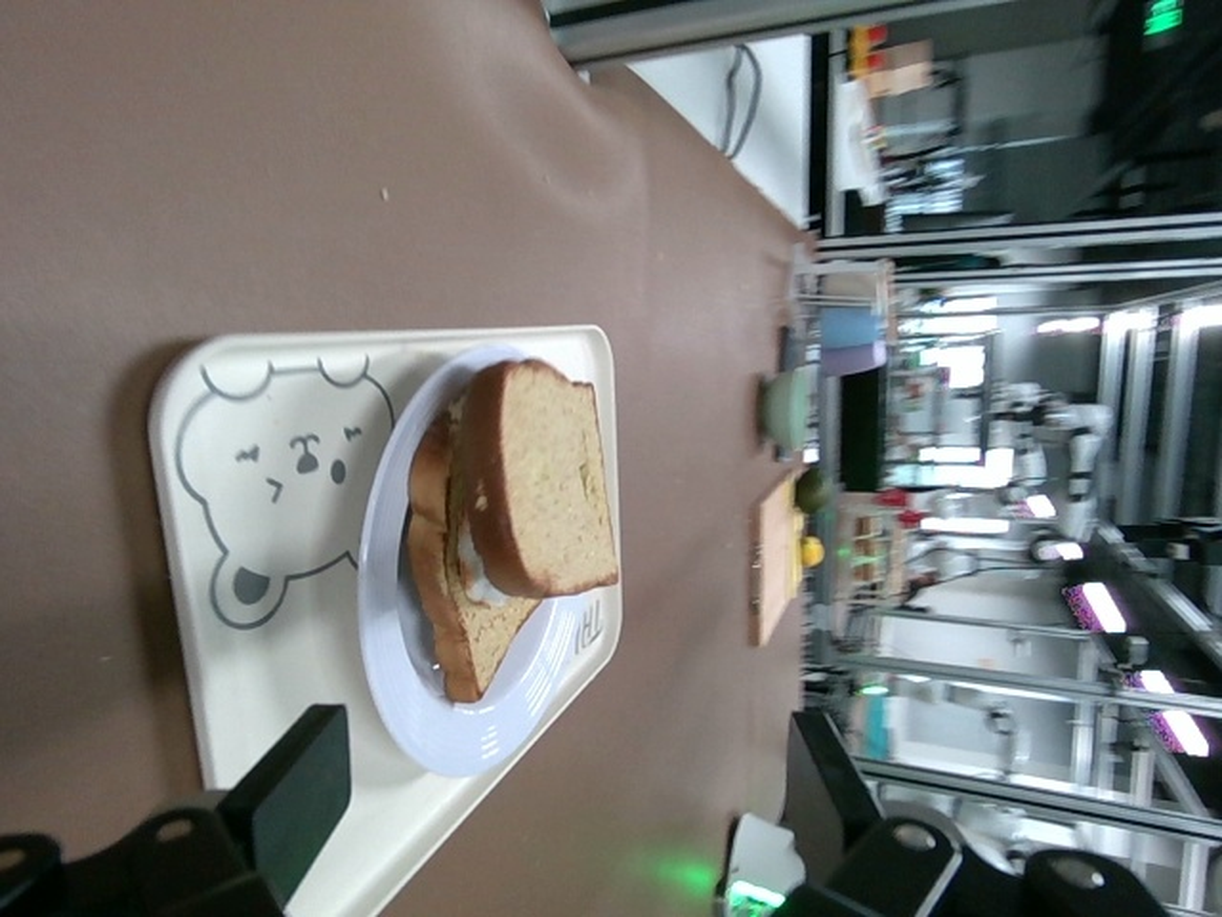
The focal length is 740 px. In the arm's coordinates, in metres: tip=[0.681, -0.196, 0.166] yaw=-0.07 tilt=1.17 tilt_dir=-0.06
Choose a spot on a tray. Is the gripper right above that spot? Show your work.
Tray: at (239, 405)
Spot straight below the gripper: (85, 659)
Offset right in the image ≈ 0.059 m
Offset up in the image ≈ 0.079 m
Image right, in the arm's axes = (cos(yaw), sin(yaw)) = (cos(-0.07), sin(-0.07)) = (0.998, -0.070)
Image up, in the arm's axes = (-sin(yaw), cos(yaw)) = (0.070, 0.998)
Move = offset right · image right + offset up · image up = 0.059 · (0.998, -0.070) + 0.079 · (0.070, 0.998) = (0.064, 0.075) m
Target = tip + move = (0.681, -0.196) + (0.064, 0.075) = (0.745, -0.121) m
Distance to move = √(0.064² + 0.075²) = 0.099 m
Lined up (within 0.02 m)? 0.099 ≥ 0.02, so no
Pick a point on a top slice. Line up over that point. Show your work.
Top slice: at (531, 444)
Spot straight below the gripper: (85, 659)
Offset right in the image ≈ 0.141 m
Offset up in the image ≈ 0.060 m
Image right, in the arm's axes = (cos(yaw), sin(yaw)) = (cos(-0.07), sin(-0.07)) = (0.998, -0.070)
Image up, in the arm's axes = (-sin(yaw), cos(yaw)) = (0.070, 0.998)
Move = offset right · image right + offset up · image up = 0.141 · (0.998, -0.070) + 0.060 · (0.070, 0.998) = (0.145, 0.050) m
Target = tip + move = (0.681, -0.196) + (0.145, 0.050) = (0.826, -0.146) m
Distance to move = √(0.145² + 0.050²) = 0.153 m
Lined up before the move (within 0.02 m)? 0.153 ≥ 0.02, so no
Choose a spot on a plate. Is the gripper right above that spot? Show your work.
Plate: at (461, 740)
Spot straight below the gripper: (85, 659)
Offset right in the image ≈ 0.178 m
Offset up in the image ≈ -0.101 m
Image right, in the arm's axes = (cos(yaw), sin(yaw)) = (cos(-0.07), sin(-0.07)) = (0.998, -0.070)
Image up, in the arm's axes = (-sin(yaw), cos(yaw)) = (0.070, 0.998)
Move = offset right · image right + offset up · image up = 0.178 · (0.998, -0.070) + (-0.101) · (0.070, 0.998) = (0.171, -0.113) m
Target = tip + move = (0.681, -0.196) + (0.171, -0.113) = (0.852, -0.309) m
Distance to move = √(0.171² + (-0.113)²) = 0.205 m
Lined up (within 0.02 m)? 0.205 ≥ 0.02, so no
